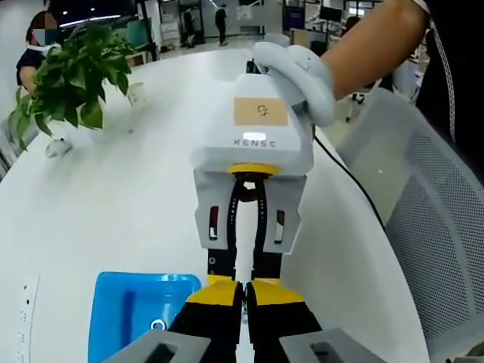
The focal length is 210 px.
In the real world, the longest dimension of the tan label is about 2.5 centimetres.
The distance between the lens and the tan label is 9.6 centimetres.
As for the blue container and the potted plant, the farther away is the potted plant.
